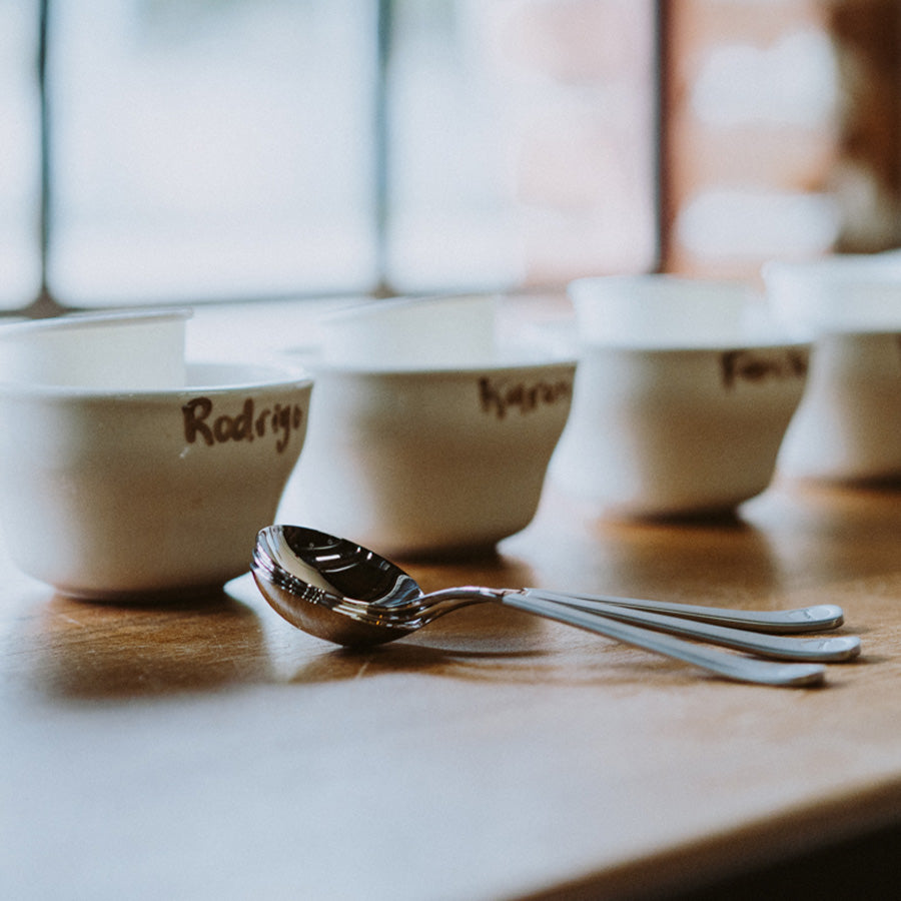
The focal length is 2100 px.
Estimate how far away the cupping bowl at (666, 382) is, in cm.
74.1
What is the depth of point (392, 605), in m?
0.578
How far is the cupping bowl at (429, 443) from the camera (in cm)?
66.7
